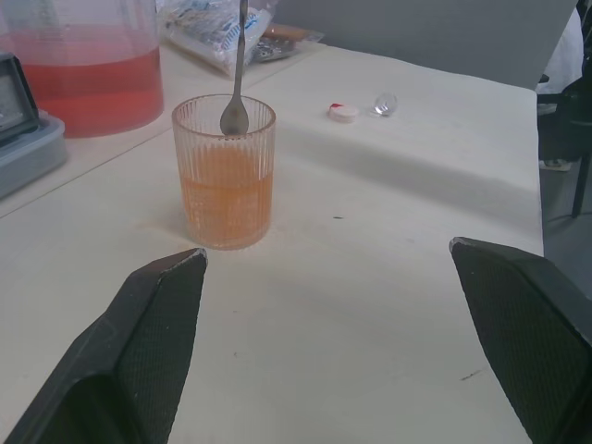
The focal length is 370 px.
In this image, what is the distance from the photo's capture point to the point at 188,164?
23.3 cm

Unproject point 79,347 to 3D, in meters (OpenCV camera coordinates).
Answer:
(-0.036, 0.021, 0.060)

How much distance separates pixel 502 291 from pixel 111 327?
0.078 meters

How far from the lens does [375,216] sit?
0.315m

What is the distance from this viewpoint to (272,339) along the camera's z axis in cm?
21.5

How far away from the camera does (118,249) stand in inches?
10.42

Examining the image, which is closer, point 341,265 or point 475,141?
point 341,265

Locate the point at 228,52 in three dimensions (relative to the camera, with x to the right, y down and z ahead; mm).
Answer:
(-96, -246, 523)

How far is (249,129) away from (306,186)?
0.098m

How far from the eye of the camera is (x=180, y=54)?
605 mm

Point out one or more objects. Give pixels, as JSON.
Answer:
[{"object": "glass", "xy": [224, 170]}]

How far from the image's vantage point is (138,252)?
263mm

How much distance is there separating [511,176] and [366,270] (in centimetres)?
22.9

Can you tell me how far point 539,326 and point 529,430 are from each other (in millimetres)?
22

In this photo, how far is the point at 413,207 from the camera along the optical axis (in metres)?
0.328

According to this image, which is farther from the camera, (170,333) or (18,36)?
(18,36)

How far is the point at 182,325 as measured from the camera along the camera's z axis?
0.270ft

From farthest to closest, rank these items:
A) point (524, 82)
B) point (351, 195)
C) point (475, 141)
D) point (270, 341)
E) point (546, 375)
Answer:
point (524, 82) → point (475, 141) → point (351, 195) → point (270, 341) → point (546, 375)
